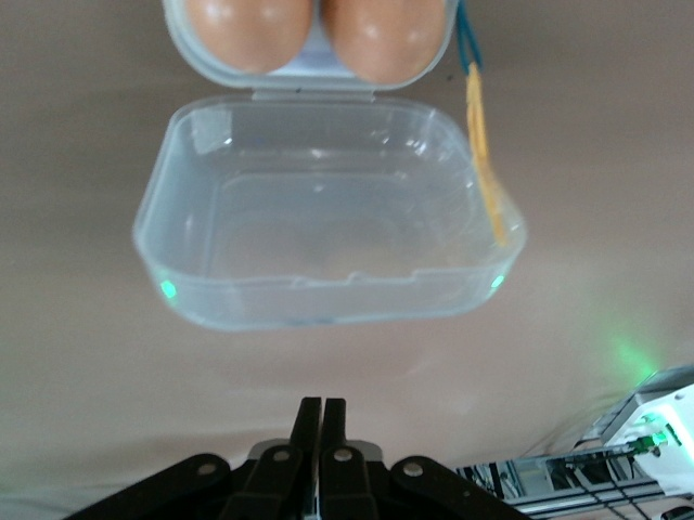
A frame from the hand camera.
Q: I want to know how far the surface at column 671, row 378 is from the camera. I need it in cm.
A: 59.2 cm
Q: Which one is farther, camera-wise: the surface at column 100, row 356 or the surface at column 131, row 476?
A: the surface at column 131, row 476
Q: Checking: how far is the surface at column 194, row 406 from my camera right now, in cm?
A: 40.9 cm
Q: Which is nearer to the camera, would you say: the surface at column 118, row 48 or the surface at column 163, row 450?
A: the surface at column 118, row 48
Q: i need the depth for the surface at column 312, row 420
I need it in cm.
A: 14.2 cm
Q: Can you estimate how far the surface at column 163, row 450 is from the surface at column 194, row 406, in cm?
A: 11.1 cm
